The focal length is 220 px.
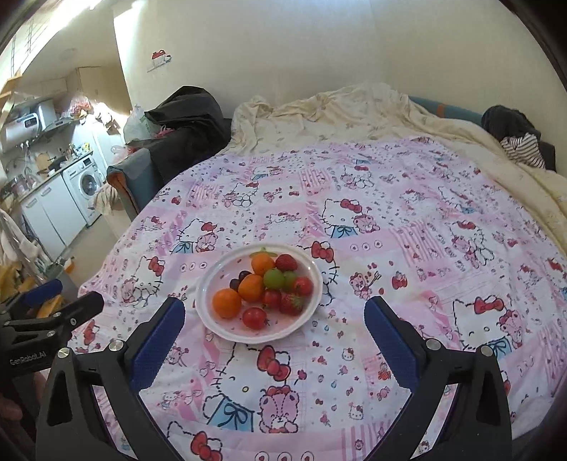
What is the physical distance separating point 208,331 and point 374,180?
529mm

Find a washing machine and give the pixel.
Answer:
(87, 184)

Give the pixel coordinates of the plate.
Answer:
(212,281)

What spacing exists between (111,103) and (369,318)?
3661mm

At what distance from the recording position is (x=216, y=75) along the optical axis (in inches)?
50.72

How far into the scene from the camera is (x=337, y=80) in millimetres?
1365

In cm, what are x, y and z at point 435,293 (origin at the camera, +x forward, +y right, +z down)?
(25.9, 22.6, 9.1)

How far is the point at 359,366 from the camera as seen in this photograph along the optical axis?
0.703 feet

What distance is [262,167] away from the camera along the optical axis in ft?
2.46

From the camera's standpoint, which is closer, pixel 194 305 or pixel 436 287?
pixel 436 287

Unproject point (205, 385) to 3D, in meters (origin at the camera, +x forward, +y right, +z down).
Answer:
(0.212, -0.095, 0.193)

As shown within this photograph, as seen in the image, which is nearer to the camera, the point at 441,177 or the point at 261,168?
the point at 441,177

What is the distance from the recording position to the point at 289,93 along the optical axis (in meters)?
1.42

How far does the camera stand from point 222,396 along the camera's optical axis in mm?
194

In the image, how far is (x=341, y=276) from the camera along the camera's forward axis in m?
0.34

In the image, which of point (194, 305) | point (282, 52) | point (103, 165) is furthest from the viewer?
point (103, 165)

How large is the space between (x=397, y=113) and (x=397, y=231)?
1136 mm

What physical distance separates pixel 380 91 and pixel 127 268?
164.1 cm

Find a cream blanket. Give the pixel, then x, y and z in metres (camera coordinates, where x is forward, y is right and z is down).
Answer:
(355, 109), at (1.218, 0.468, -0.780)

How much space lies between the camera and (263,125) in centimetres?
130.3
